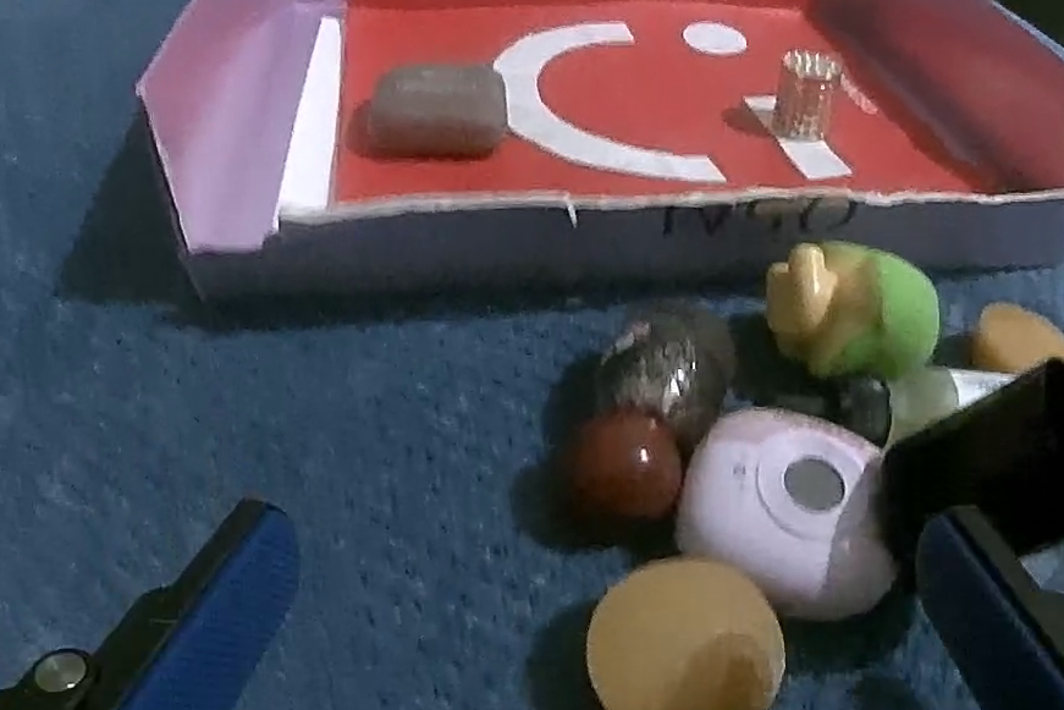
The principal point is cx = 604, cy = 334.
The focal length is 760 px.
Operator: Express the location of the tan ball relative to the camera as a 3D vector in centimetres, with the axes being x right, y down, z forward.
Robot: 1.5, 6.5, 12.7
